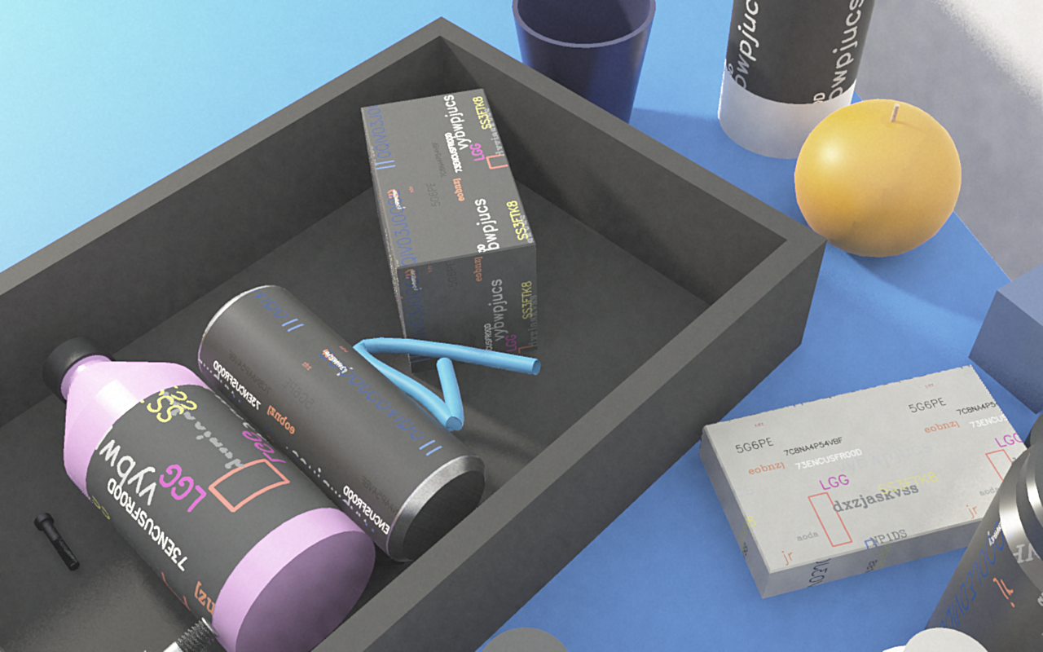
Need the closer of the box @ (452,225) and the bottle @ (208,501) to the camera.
the bottle

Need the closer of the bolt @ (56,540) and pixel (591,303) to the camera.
the bolt @ (56,540)

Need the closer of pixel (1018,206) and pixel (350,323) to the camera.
pixel (350,323)

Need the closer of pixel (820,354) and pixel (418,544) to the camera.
pixel (418,544)

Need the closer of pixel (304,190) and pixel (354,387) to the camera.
pixel (354,387)

